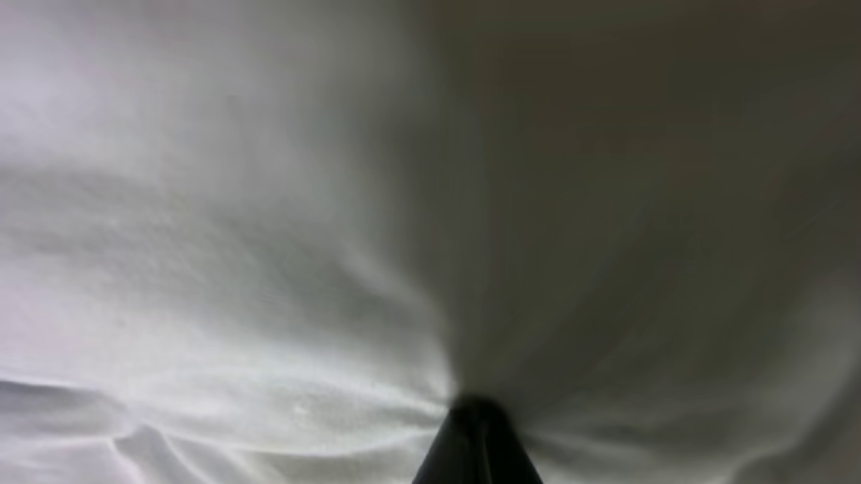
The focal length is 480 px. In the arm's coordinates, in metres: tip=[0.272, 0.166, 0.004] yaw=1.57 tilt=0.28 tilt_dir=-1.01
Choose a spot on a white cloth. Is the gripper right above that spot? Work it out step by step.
White cloth: at (268, 268)
Spot straight below the gripper: (486, 388)
Error right in the picture ≈ -0.047 m
Error up in the picture ≈ 0.025 m
Picture right, in the arm's axes = (cos(yaw), sin(yaw)) = (cos(1.57), sin(1.57)) = (0.001, 1.000)
Picture up, in the arm's axes = (-sin(yaw), cos(yaw)) = (-1.000, 0.001)
Move = error right * picture right + error up * picture up = -0.047 * (0.001, 1.000) + 0.025 * (-1.000, 0.001) = (-0.025, -0.047) m
Target = tip + move = (0.272, 0.166) + (-0.025, -0.047) = (0.247, 0.119) m
Distance to move = sqrt((-0.025)^2 + (-0.047)^2) = 0.053 m
Lined up (within 0.02 m)? 0.053 >= 0.02, so no
